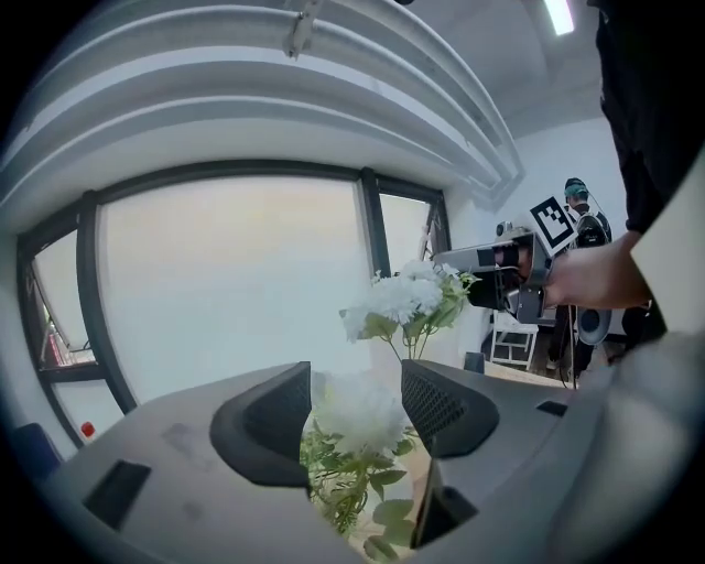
### From this vantage point, how far off is pixel x=443, y=194? I need it in centimeters.
137.0 cm or so.

### What is the true 3D distance from pixel x=455, y=253 to pixel x=443, y=194? I need it in centimeters.
I'd say 160.2 cm.

### Between pixel x=209, y=346 and pixel x=387, y=205, which is at greater depth?
Probably pixel x=387, y=205.

